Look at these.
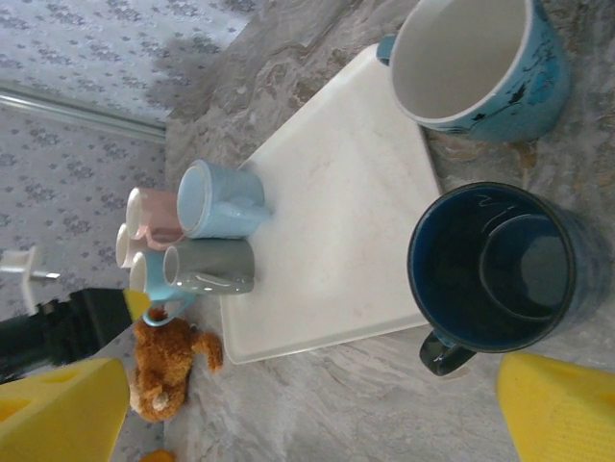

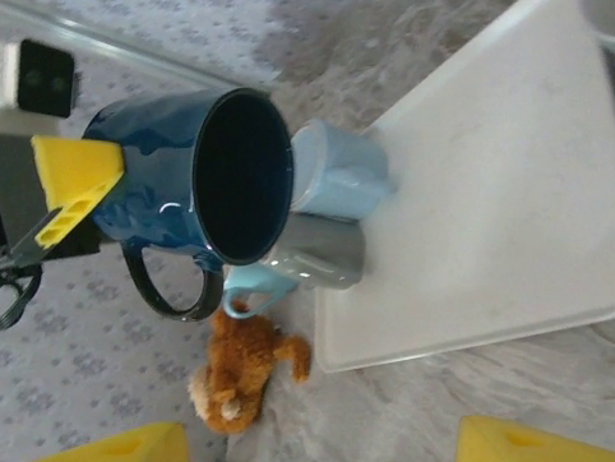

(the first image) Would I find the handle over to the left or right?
right
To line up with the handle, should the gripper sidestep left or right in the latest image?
left
